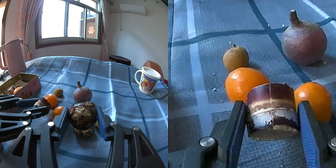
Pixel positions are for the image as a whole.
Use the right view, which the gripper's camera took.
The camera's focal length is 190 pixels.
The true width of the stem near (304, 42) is 5 centimeters.
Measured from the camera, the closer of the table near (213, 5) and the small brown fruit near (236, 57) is the small brown fruit.
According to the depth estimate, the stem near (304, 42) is 19 centimeters from the camera.
